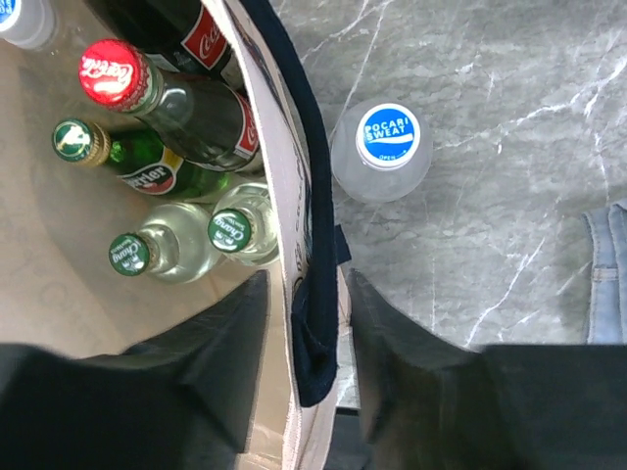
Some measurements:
Measured sideways from the fingers, the position of the smaller green bottle near (135, 154) is 120 mm left.
Measured sideways from the fingers, the position of the Pocari Sweat bottle near (382, 149) is 34 mm right.
Measured sideways from the fingers, the position of the navy strap near (314, 376) is 3 mm right.
Measured sideways from the fingers, the position of the bag near (66, 303) is 160 mm left.
